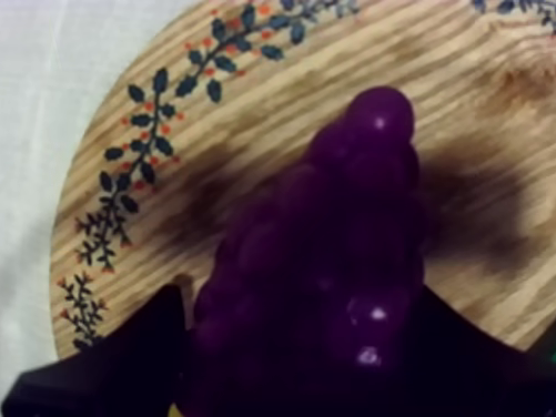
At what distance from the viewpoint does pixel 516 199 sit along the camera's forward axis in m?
0.14

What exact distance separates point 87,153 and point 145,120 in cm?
2.8

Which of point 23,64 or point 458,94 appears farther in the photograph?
point 23,64

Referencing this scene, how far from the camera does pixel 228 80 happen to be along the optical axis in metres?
0.14

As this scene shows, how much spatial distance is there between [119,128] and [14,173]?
7.2 cm

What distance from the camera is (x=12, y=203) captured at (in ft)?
0.58

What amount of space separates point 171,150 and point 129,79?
1.25 inches

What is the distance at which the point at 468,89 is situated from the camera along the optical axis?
0.14 meters

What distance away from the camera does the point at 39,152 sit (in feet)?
0.56

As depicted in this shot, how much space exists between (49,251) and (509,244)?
194 mm

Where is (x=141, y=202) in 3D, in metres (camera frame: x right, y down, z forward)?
(-0.051, -0.002, 0.155)

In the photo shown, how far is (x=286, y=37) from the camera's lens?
0.457ft

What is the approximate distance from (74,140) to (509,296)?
18.8 cm

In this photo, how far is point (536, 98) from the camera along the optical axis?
5.19 inches

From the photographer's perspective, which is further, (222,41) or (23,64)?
(23,64)

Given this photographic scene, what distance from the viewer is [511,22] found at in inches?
4.95

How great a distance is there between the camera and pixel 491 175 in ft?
0.46

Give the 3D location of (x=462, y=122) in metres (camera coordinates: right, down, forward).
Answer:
(0.065, -0.030, 0.139)

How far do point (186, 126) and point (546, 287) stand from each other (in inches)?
5.89

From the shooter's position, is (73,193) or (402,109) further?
(73,193)

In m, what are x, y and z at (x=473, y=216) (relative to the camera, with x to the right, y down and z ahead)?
(0.070, 0.003, 0.144)
